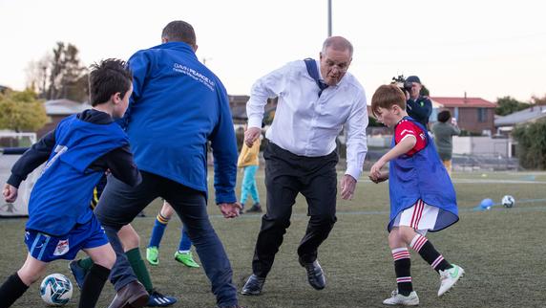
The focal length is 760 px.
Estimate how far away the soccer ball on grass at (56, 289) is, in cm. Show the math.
Opposite edges: (39, 289), (73, 289)
Real size ≈ 23.8 cm
Size in pixels = 73 − 39 = 34 px
Distance = focal length × real size / size in pixels = 760 × 23.8 / 34 = 532.0 cm
